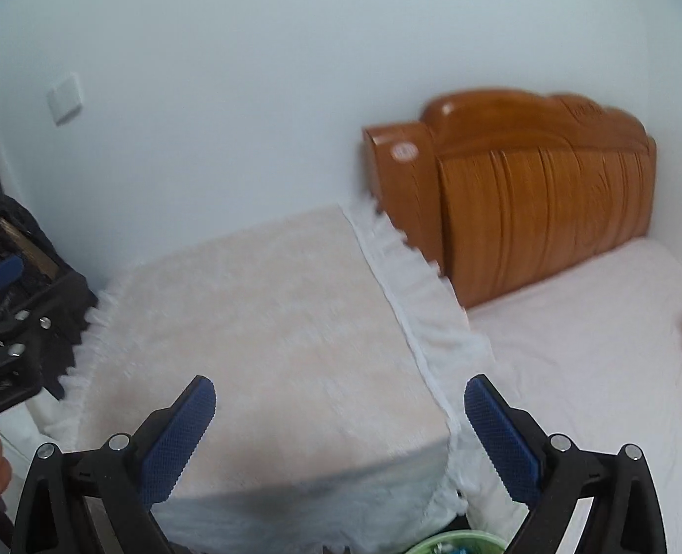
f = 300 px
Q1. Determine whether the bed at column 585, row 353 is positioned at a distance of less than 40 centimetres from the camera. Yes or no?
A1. No

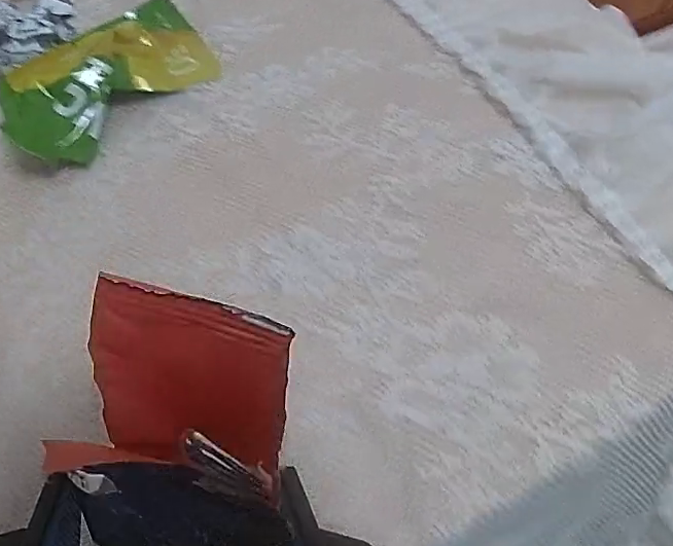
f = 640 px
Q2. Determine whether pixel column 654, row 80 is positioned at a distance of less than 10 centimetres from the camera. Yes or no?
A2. No

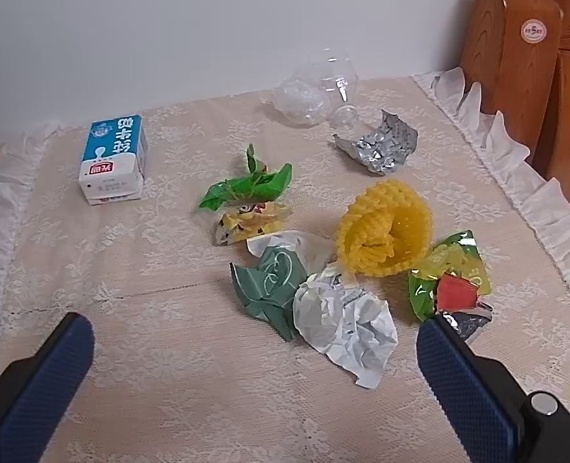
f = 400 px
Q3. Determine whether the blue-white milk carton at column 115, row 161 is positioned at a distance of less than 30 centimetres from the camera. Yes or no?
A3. No

